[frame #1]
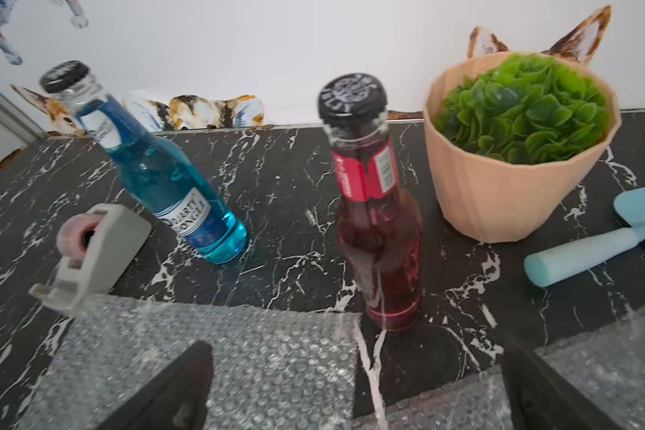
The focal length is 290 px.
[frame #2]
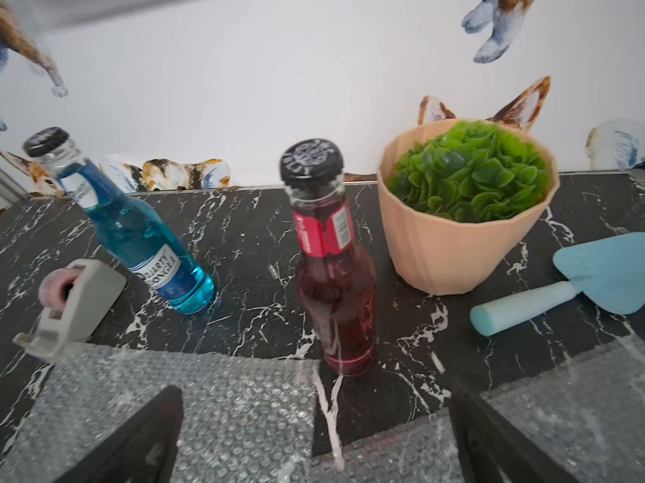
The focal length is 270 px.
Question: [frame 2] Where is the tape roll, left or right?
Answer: left

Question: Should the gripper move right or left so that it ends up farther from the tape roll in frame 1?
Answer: right

